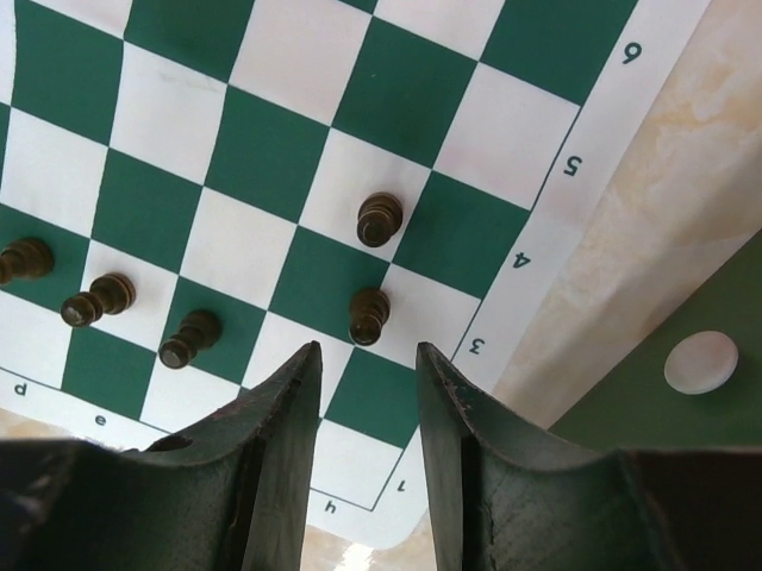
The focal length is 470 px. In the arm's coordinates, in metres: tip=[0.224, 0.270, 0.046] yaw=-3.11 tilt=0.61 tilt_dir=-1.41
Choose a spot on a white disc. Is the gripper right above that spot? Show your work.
White disc: pixel (700, 362)
Where the gripper would land: (371, 344)
Offset right in the picture ~ 0.099 m
Offset up in the picture ~ 0.002 m
Picture right, in the arm's axes = (cos(yaw), sin(yaw)) = (cos(-3.11), sin(-3.11)) = (-1.000, -0.032)
Picture up, in the arm's axes = (-sin(yaw), cos(yaw)) = (0.032, -1.000)
Move = offset right * picture right + offset up * picture up = 0.099 * (-1.000, -0.032) + 0.002 * (0.032, -1.000) = (-0.099, -0.005) m
Target = tip + move = (0.224, 0.270) + (-0.099, -0.005) = (0.125, 0.265) m
Distance to move = sqrt((-0.099)**2 + (-0.005)**2) = 0.099 m
Lined up (within 0.02 m)? 0.099 >= 0.02, so no
